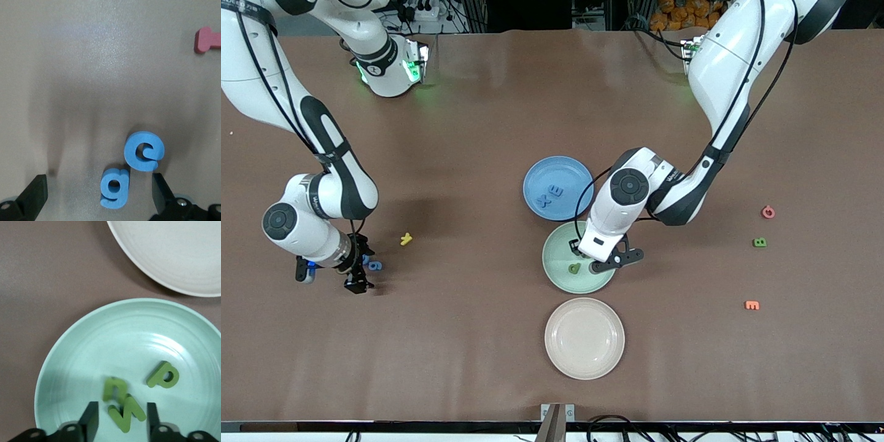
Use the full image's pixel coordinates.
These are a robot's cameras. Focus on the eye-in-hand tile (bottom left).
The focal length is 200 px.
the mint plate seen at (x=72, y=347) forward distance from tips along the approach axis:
2.2 cm
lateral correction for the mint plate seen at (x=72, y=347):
Left
